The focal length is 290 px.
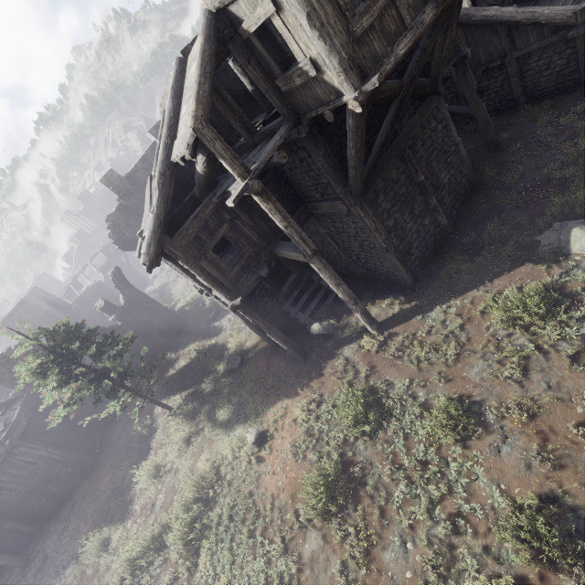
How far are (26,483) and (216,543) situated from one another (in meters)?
16.3

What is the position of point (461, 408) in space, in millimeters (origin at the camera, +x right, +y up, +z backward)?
(4358, -2988, -7559)

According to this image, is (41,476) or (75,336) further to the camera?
(41,476)

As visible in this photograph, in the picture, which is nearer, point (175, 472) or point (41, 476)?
point (175, 472)

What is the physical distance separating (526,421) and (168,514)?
13.4 m

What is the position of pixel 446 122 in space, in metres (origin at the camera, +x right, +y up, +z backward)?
(5.55, 6.11, -10.54)

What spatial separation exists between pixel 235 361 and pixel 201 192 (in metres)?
9.36

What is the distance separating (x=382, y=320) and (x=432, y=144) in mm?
6588

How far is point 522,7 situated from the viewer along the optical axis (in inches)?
457

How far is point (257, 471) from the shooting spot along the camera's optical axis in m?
10.8

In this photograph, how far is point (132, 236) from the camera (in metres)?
22.2

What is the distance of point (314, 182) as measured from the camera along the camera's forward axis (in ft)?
31.8

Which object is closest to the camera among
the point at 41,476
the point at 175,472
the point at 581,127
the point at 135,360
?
the point at 581,127

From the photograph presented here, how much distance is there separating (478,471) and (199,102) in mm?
10470

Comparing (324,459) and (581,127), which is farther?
(581,127)

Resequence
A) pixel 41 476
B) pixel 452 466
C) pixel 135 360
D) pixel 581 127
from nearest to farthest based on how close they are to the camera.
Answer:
pixel 452 466 → pixel 581 127 → pixel 41 476 → pixel 135 360

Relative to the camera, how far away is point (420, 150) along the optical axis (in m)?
10.2

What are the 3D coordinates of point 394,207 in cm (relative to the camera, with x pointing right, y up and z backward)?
(351, 291, -1006)

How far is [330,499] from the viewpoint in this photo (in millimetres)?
8445

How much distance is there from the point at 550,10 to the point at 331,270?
13252 millimetres

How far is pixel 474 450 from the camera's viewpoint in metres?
6.96

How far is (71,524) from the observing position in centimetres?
1648

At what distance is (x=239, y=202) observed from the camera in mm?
10055
